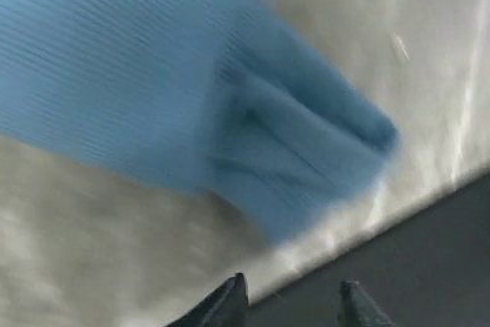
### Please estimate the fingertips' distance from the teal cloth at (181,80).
7.1 cm.

